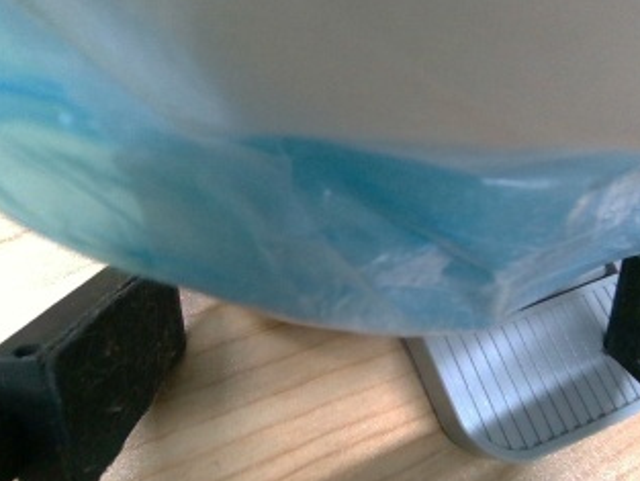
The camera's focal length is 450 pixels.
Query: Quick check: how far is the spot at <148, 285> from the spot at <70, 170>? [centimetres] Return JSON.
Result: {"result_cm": 3.5}
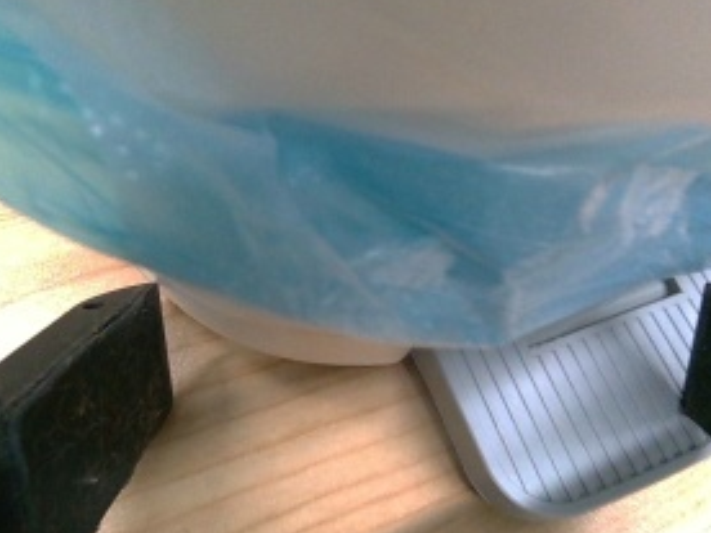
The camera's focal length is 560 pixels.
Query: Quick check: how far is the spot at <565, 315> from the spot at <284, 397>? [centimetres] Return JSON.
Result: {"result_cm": 5.0}
